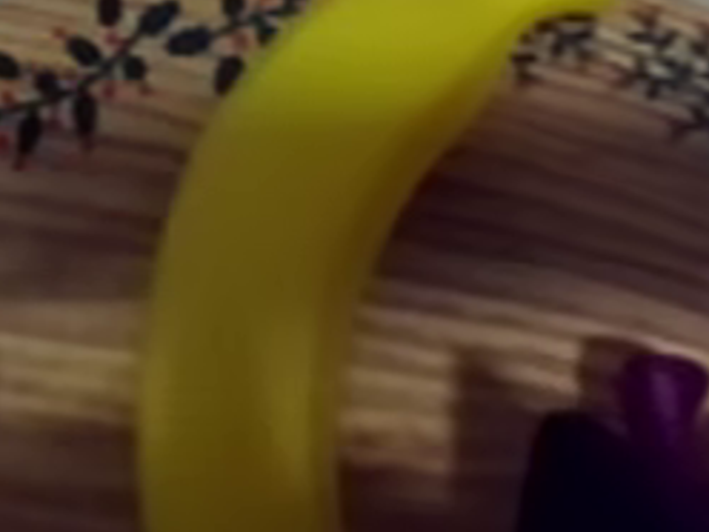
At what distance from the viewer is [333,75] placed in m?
0.170

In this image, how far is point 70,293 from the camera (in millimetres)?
193

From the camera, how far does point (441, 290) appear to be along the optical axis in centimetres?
19.2

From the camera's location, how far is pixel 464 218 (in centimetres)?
19.3

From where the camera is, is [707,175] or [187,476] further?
[707,175]

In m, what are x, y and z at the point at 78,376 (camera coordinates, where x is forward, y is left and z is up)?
(0.191, 0.048, -0.019)

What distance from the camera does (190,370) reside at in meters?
0.164

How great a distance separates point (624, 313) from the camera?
0.189 meters

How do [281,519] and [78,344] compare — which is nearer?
[281,519]

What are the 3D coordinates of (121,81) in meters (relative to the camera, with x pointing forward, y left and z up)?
(0.197, 0.042, 0.033)

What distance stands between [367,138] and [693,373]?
0.062m

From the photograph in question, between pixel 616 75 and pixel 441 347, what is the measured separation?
0.058 m

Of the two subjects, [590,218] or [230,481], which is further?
[590,218]

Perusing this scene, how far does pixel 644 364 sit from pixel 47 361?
0.102m

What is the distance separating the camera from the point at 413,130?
0.173 metres

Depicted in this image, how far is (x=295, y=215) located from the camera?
16.7 centimetres

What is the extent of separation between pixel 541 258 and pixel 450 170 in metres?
0.022

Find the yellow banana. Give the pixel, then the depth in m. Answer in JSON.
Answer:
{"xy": [281, 344], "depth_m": 0.165}
